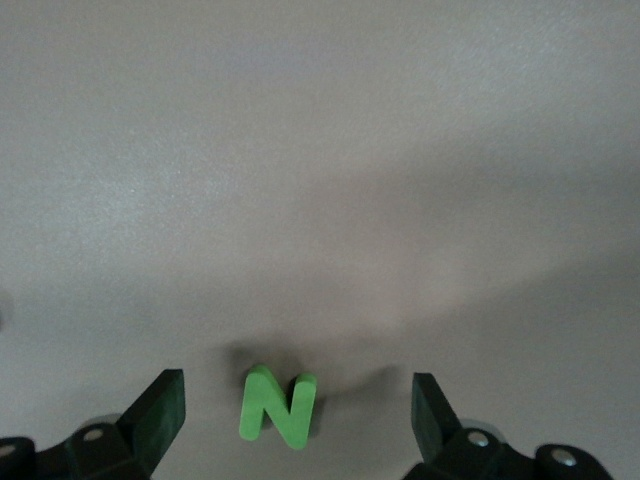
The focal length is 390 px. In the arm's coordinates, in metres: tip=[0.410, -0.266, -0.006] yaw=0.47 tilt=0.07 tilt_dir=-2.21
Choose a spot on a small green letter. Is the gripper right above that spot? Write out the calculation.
Small green letter: pixel (263, 392)
Where the gripper would land: (298, 390)
Offset right in the picture ≈ -0.013 m
Offset up in the picture ≈ 0.002 m
Picture right, in the arm's axes = (cos(yaw), sin(yaw)) = (cos(0.47), sin(0.47)) = (0.892, 0.453)
Picture up, in the arm's axes = (-sin(yaw), cos(yaw)) = (-0.453, 0.892)
Move = offset right · picture right + offset up · picture up = -0.013 · (0.892, 0.453) + 0.002 · (-0.453, 0.892) = (-0.013, -0.004) m
Goal = tip + move = (0.410, -0.266) + (-0.013, -0.004) = (0.397, -0.270) m
Length of the move = √((-0.013)² + (-0.004)²) = 0.014 m
Lined up (within 0.02 m)? 0.014 < 0.02, so yes
